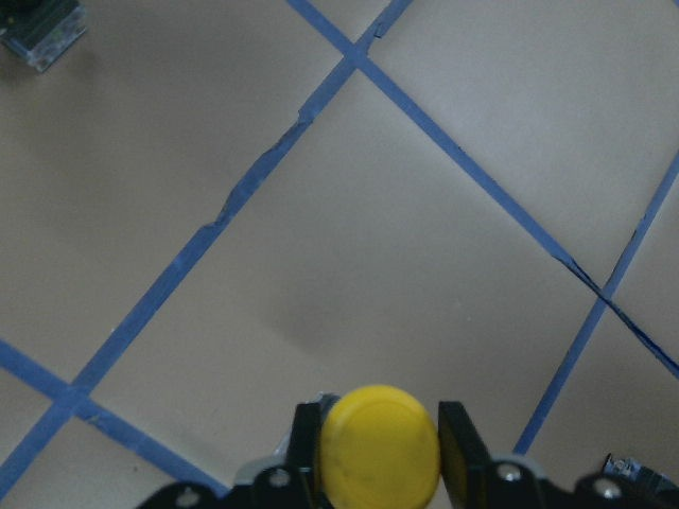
Find the distance between the spot at [518, 214] and the camera. A rough figure will do. Don't use digits.
Thirty-three centimetres.
depth of the spot at [395, 478]
A rough figure will do. Don't use digits.
Fourteen centimetres.
Quick one: depth of the spot at [392, 198]? A rough figure will do. Don't use digits.
Thirty centimetres.
What is the distance between the spot at [545, 356] and the spot at [473, 411], measured point to point? A rough figure will do. Don't use digits.
Seven centimetres.
